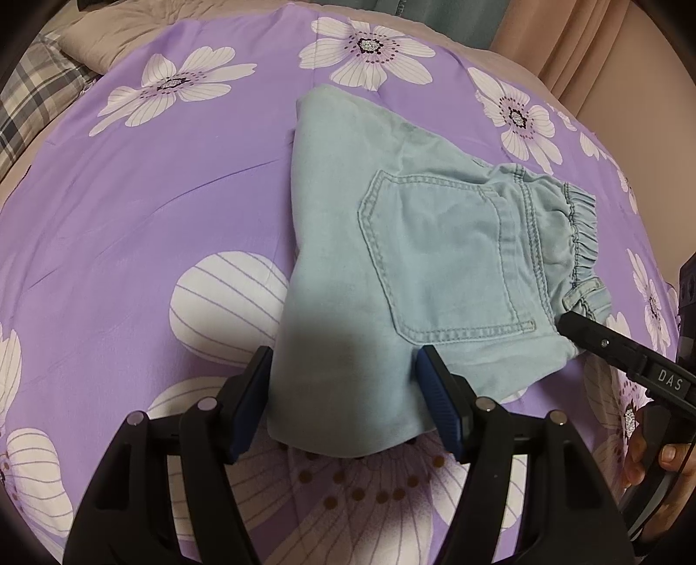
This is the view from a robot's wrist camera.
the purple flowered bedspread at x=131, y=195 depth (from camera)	14.1 cm
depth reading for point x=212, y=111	21.1 cm
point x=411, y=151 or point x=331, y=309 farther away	point x=411, y=151
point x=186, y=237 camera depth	13.6 cm
